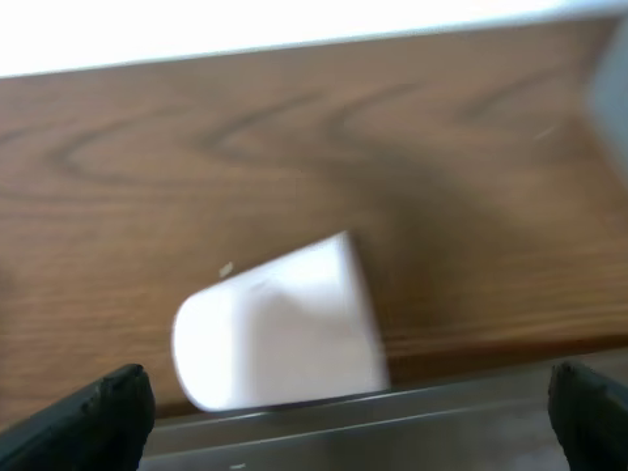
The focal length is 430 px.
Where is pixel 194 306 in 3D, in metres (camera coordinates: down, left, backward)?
(0.033, 0.055, -0.202)

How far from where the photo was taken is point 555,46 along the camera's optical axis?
13.41 inches

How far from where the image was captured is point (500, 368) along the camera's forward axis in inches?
8.62

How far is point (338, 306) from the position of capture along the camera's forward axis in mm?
188

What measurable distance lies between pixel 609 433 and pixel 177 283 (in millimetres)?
238

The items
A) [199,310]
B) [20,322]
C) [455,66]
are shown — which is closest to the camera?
[199,310]

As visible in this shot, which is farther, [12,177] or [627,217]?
[12,177]

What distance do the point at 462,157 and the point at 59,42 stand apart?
13.30 inches

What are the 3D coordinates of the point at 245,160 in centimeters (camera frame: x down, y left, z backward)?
(-5.4, 4.9, -31.0)

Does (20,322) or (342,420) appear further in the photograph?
(20,322)

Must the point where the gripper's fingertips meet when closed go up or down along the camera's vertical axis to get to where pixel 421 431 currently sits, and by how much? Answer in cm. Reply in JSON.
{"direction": "down", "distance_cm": 6.4}

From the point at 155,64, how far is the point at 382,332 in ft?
0.982

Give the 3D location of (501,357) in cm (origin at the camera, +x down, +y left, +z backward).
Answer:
(6.6, -10.2, -22.2)

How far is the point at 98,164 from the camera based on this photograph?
323mm

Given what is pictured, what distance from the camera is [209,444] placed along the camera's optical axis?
8.48 inches

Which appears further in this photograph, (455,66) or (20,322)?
(455,66)

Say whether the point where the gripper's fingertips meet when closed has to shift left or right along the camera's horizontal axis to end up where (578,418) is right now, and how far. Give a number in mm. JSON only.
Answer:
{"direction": "right", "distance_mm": 46}

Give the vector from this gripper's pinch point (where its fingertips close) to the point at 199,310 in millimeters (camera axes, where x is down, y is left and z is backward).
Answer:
(0, 58, -103)

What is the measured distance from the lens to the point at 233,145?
0.319 metres

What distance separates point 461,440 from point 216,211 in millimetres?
201

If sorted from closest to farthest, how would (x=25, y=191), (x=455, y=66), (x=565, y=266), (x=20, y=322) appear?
1. (x=565, y=266)
2. (x=20, y=322)
3. (x=25, y=191)
4. (x=455, y=66)

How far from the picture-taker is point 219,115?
0.336 metres

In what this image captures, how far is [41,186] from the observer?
1.044 ft

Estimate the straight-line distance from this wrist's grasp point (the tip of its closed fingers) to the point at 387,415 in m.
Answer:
0.135

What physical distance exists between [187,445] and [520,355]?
17.9 cm

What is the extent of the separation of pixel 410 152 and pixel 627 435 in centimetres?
25.1

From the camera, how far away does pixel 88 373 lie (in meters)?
0.245
